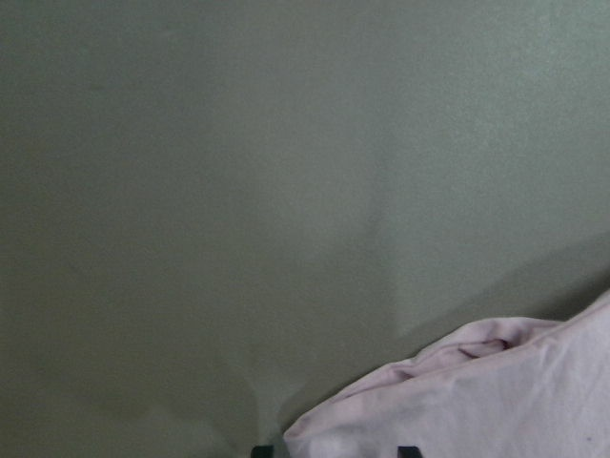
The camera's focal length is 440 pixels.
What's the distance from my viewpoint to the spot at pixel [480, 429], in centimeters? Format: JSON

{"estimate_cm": 17.1}

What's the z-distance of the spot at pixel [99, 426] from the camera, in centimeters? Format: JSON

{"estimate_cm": 16.0}

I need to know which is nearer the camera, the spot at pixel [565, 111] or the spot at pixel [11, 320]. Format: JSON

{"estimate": "spot at pixel [11, 320]"}

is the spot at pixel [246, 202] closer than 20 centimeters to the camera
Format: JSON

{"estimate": true}

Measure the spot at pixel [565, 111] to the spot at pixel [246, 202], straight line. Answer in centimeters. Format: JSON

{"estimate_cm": 13.9}

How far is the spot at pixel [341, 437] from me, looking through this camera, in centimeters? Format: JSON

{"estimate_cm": 17.0}

